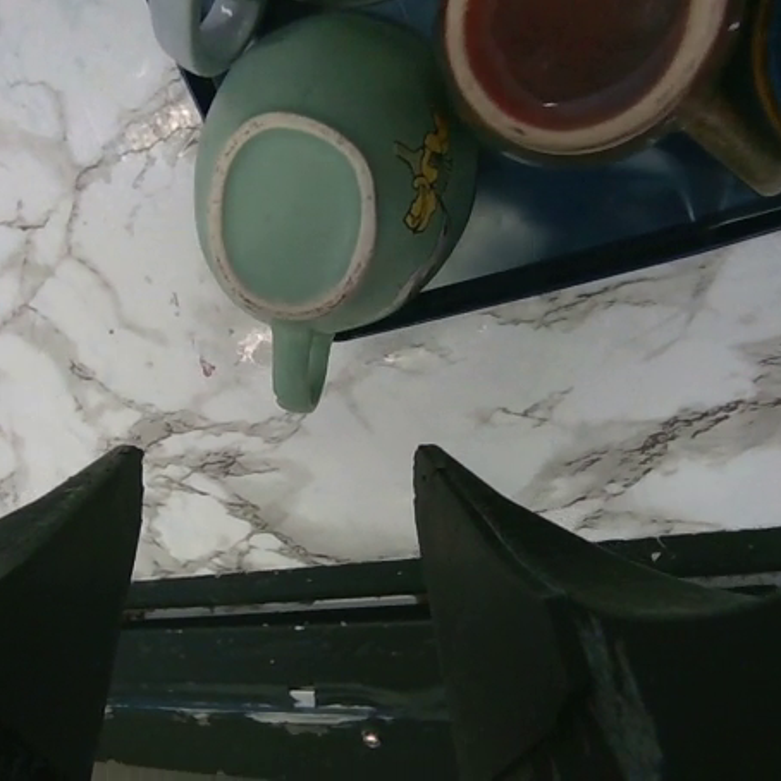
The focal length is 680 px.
Which way along the image's horizontal axis does the handle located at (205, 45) need to go to meet the mug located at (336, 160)? Reply with left or right.
=> right
Determine whether a 5.6 centimeters forward translation of the gripper leaves the fingertips short of the point level with the handle. Reply YES or NO.
=> YES
